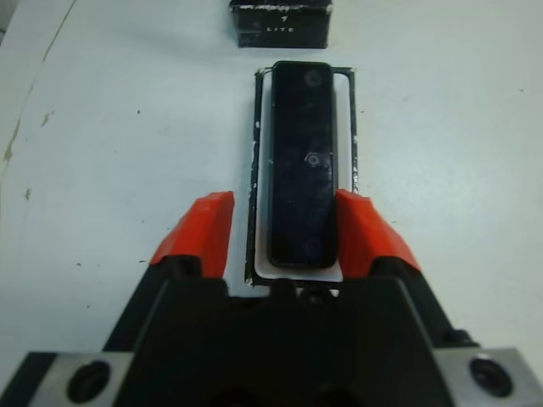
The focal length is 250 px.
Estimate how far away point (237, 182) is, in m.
0.14
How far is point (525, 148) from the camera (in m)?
0.14
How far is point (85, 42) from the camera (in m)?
0.16
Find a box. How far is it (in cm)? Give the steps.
Pixel: (280, 23)
Endpoints: (234, 24), (328, 24)
Span in pixels = 328 - 234 = 94 px
Physical span ~ 5.1 cm
Depth = focal length * physical span / span in pixels = 250 * 5.1 / 94 = 13.6 cm
